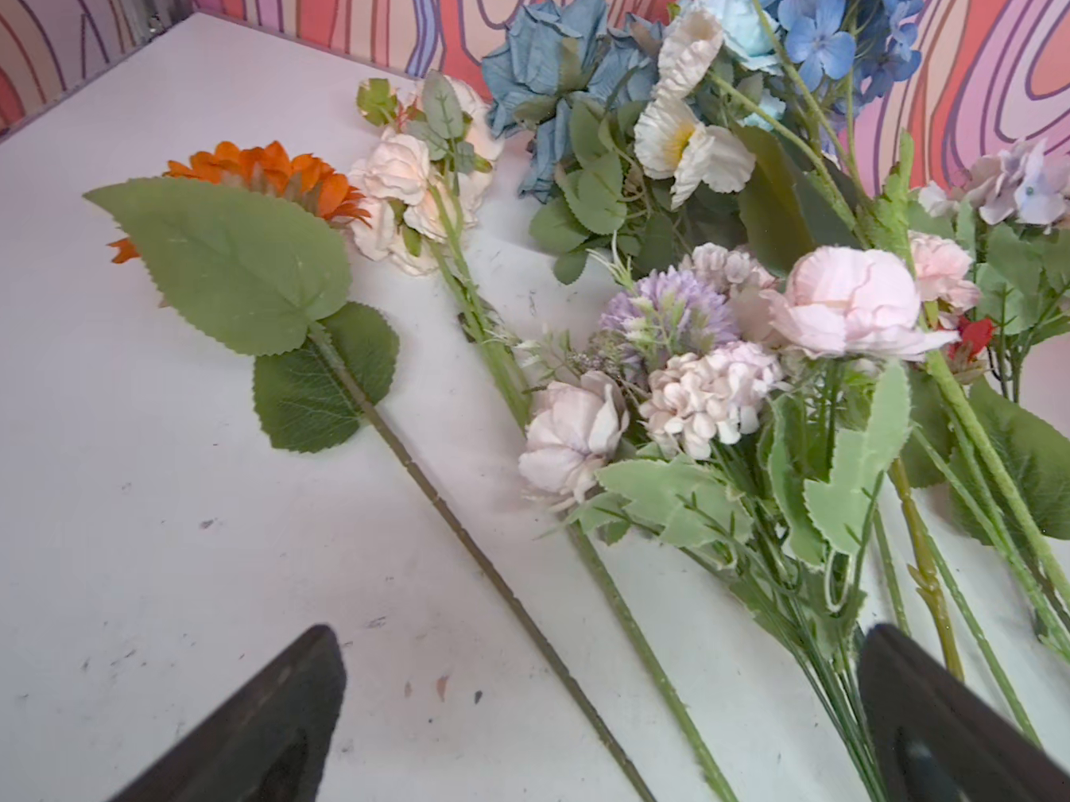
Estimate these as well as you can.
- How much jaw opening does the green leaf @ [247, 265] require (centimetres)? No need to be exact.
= 6
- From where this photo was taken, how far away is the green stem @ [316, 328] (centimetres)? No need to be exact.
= 25
